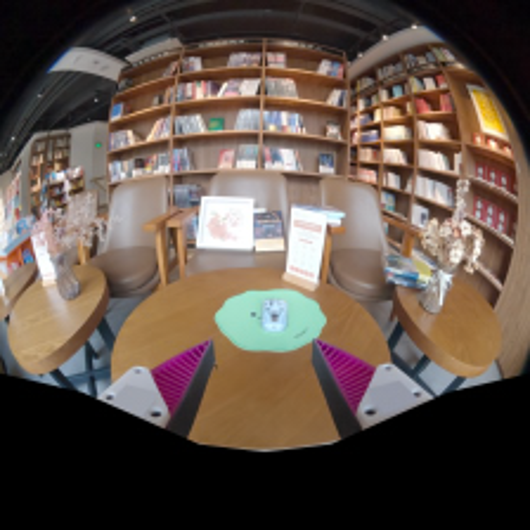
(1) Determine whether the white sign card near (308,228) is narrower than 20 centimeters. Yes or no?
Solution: Yes
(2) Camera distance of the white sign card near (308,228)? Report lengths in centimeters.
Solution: 53.8 centimeters
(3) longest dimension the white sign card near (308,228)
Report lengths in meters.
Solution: 0.192 meters
